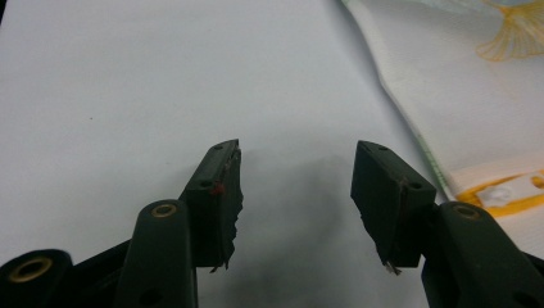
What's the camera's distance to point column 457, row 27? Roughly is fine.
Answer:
About 156 millimeters.
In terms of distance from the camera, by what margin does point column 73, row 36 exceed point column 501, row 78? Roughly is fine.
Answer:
About 25 millimeters.
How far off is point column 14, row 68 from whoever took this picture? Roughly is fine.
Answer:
About 158 millimeters.
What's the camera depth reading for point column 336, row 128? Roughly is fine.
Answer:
About 135 millimeters.
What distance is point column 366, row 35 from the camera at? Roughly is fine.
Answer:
About 158 millimeters.
